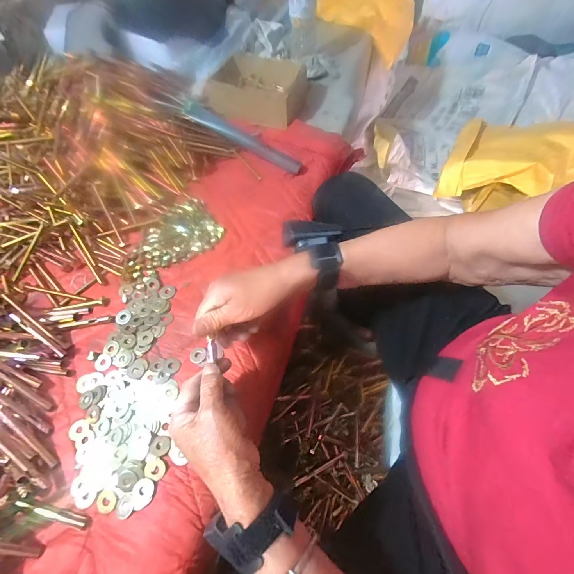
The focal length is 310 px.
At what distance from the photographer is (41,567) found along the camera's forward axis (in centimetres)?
30.3

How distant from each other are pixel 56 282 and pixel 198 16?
25.90 inches

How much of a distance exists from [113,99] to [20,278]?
1.116ft

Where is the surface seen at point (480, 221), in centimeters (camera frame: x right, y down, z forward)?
(19.8, -6.7, 31.8)

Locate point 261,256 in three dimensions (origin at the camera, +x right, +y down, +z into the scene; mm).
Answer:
(-40, -48, 485)

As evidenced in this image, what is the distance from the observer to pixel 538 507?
20.3cm

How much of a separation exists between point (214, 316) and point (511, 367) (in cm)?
27.2

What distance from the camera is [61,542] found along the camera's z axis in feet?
1.03

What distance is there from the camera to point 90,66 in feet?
1.90

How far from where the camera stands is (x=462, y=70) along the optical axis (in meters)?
1.31

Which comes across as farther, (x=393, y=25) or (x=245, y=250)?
(x=393, y=25)

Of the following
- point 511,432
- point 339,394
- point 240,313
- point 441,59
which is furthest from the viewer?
point 441,59

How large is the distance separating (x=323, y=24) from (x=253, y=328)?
2.993 feet

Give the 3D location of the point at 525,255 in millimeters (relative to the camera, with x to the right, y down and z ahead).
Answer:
(210, -28, 274)

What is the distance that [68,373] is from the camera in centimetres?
40.2

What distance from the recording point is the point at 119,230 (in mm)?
523

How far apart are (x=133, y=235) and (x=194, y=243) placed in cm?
11.1

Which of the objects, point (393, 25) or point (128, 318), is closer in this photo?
point (128, 318)

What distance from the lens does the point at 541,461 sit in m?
0.21

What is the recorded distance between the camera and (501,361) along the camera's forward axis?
0.26 m

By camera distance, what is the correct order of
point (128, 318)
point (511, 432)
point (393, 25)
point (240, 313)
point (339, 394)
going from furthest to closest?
1. point (393, 25)
2. point (339, 394)
3. point (128, 318)
4. point (240, 313)
5. point (511, 432)

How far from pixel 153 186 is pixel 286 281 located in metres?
0.37

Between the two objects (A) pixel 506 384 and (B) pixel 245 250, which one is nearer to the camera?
(A) pixel 506 384
